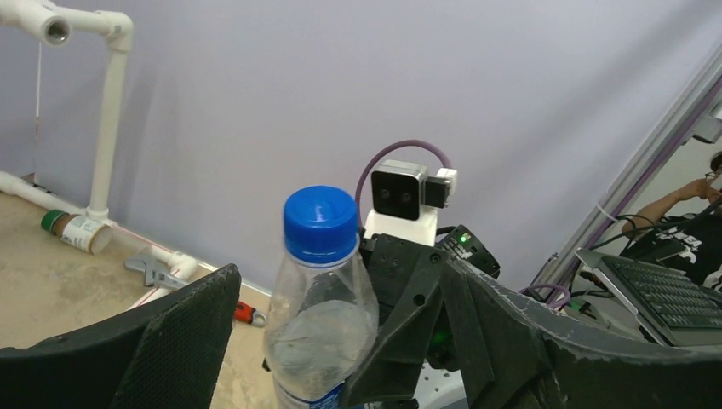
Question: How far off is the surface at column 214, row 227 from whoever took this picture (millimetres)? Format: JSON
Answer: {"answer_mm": 753}

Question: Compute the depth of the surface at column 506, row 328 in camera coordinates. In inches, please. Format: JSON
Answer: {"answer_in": 3.6}

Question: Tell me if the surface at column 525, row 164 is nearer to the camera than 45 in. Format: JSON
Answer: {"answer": true}

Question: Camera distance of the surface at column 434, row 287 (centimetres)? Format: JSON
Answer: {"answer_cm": 24.0}

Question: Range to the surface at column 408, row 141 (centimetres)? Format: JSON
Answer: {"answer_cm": 62.9}

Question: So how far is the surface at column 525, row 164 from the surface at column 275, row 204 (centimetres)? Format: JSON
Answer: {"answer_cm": 46.1}

